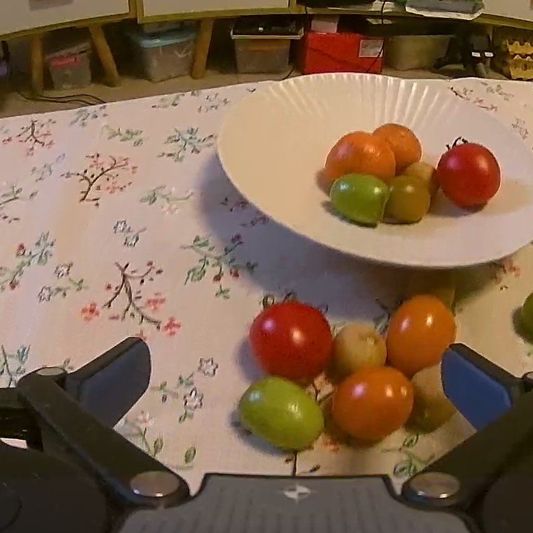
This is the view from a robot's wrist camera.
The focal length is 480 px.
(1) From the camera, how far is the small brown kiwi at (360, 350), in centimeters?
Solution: approximately 20.1 cm
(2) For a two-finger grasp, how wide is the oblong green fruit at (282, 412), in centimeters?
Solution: approximately 3.5 cm
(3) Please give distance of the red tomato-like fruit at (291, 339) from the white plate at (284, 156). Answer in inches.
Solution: approximately 5.6 in
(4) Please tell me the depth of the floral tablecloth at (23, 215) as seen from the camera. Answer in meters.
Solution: approximately 0.278 m
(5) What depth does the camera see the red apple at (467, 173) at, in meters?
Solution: approximately 0.269 m
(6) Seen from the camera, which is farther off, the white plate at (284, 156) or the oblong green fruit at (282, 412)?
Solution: the white plate
